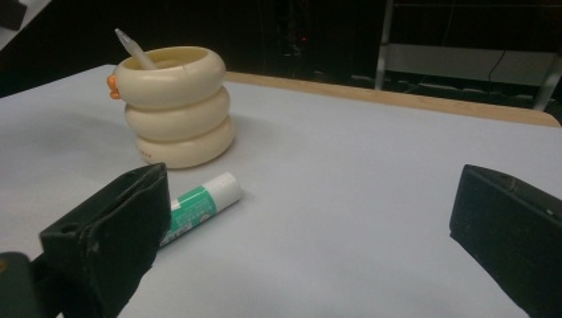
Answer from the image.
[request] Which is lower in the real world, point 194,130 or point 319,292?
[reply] It's point 319,292.
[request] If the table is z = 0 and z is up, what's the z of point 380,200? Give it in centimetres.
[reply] Its height is 0.0 centimetres.
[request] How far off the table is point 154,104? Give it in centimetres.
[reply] It's 7.4 centimetres up.
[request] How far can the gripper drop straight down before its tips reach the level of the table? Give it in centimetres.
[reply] I'd estimate 9.8 centimetres.
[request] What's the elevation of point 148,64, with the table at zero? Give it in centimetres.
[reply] It's 9.1 centimetres up.
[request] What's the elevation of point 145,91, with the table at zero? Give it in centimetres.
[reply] Its height is 8.6 centimetres.
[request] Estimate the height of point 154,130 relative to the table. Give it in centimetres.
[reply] It's 4.9 centimetres up.
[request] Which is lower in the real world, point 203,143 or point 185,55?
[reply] Point 203,143 is lower.
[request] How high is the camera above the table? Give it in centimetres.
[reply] The camera is at 16.7 centimetres.
